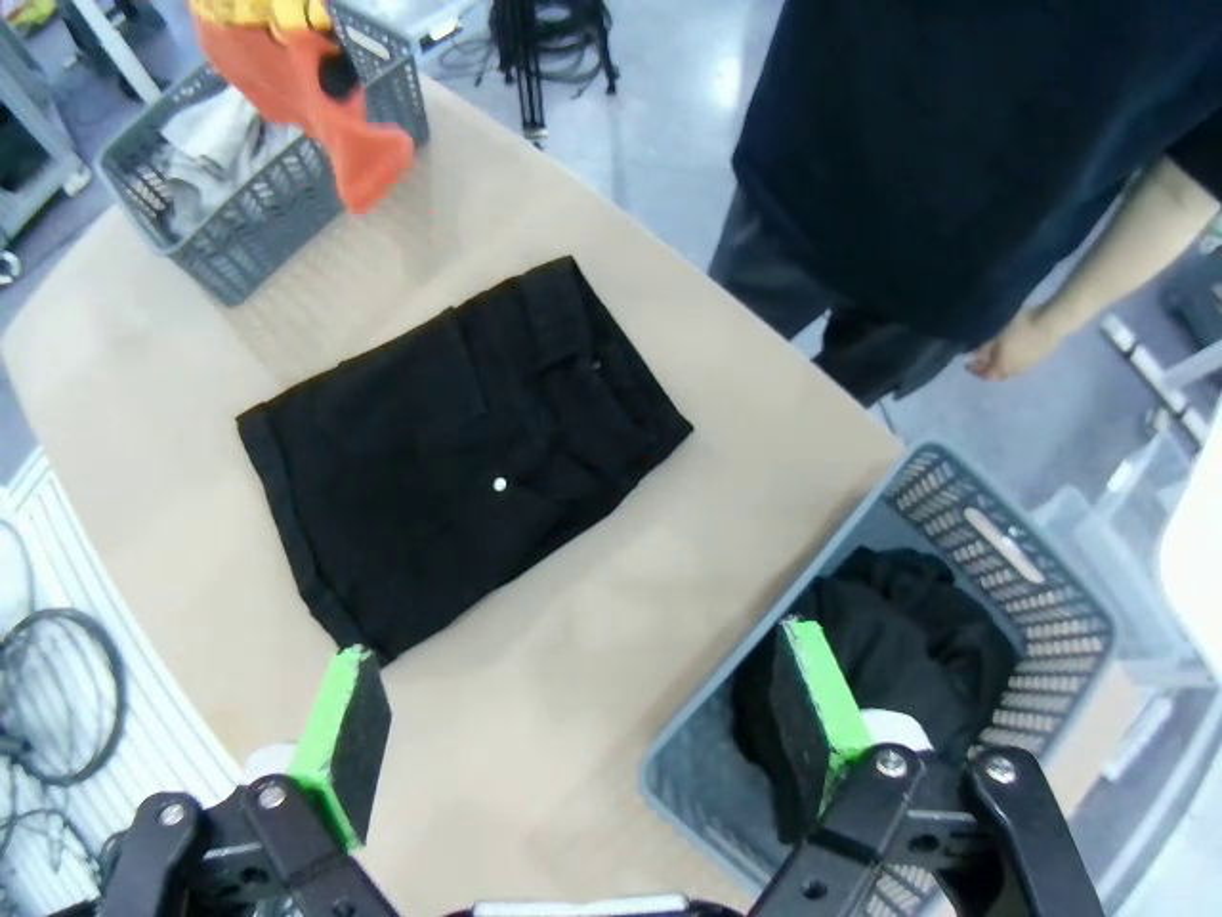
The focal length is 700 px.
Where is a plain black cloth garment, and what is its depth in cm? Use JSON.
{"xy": [430, 467], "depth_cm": 52.5}
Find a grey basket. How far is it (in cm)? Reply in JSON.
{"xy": [697, 782], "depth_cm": 49.1}
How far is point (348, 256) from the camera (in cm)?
61.5
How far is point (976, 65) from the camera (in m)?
0.381
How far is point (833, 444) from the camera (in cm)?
56.2
